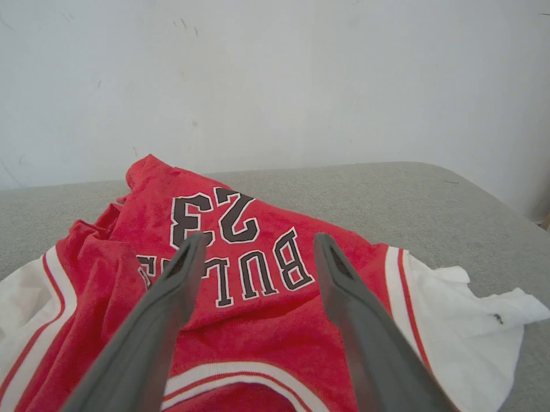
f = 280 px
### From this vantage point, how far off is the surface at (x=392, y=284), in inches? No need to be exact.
8 in

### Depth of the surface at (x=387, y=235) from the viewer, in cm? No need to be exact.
30 cm

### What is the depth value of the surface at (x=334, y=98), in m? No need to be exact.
0.54 m

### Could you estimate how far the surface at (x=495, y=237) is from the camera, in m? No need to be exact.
0.31 m

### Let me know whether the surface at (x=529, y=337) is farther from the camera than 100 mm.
yes

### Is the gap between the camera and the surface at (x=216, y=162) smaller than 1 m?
yes

